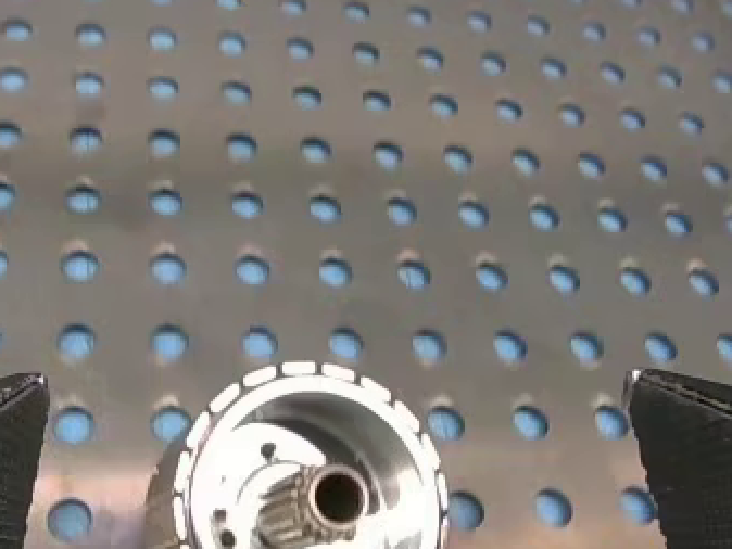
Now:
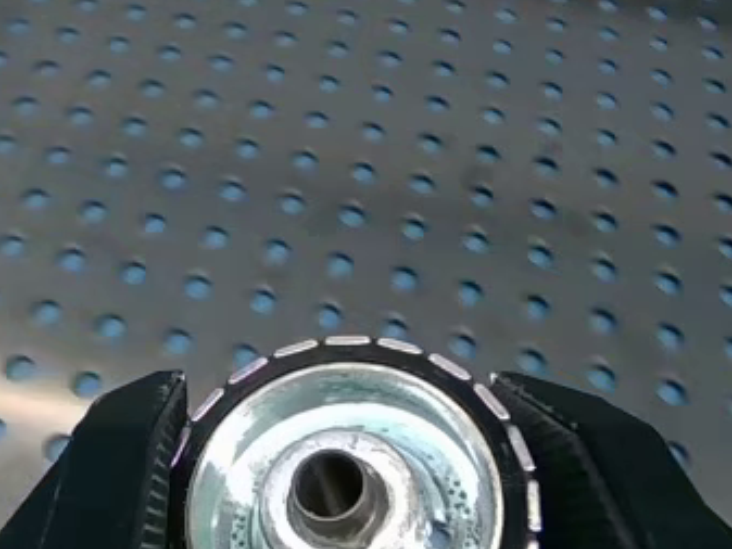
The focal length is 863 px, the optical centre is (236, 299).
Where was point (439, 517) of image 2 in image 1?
moved
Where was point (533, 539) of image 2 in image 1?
on the gripper
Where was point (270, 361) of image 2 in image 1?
moved
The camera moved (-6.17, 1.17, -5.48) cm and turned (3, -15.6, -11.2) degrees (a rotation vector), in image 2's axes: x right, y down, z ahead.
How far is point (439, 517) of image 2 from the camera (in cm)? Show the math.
In image 1: it moved, so can't triangulate
Depth ≈ 8.1 cm
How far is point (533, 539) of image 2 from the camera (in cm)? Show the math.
In image 1: it moves with the camera, so can't triangulate
Depth ≈ 7.6 cm
